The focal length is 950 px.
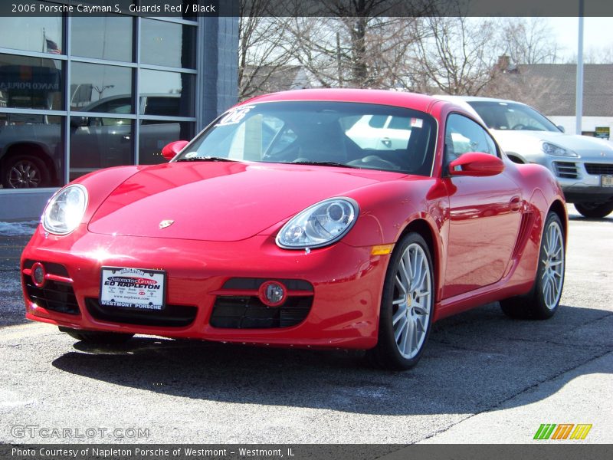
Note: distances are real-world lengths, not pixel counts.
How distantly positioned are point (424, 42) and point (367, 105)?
3022 centimetres

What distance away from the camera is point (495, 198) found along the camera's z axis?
5.69 metres

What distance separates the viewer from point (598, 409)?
13.5 ft

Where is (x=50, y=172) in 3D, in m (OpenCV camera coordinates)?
(-3.37, -0.75, 12.56)

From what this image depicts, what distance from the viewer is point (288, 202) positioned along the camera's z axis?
4379 millimetres

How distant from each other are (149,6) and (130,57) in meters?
0.88

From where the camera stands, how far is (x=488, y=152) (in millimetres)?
6262

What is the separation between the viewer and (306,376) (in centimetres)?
445

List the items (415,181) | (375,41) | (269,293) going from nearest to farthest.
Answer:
(269,293) → (415,181) → (375,41)

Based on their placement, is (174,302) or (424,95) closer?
(174,302)

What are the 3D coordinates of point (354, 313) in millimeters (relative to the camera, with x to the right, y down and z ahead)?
(212, 367, 4203)

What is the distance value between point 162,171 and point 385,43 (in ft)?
100

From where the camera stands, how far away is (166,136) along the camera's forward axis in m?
14.6

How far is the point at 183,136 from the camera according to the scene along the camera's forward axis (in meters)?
14.9

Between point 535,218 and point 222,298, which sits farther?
point 535,218

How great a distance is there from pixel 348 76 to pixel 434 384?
3074 centimetres

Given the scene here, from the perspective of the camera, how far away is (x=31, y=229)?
10453mm

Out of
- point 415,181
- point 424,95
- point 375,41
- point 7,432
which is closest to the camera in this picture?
point 7,432

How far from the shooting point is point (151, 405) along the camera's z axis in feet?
12.6

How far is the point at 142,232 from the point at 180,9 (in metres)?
11.0

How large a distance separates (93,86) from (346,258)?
9.78 m

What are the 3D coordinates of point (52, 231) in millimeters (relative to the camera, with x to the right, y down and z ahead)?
(-1214, 5, 4547)

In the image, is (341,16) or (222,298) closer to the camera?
(222,298)
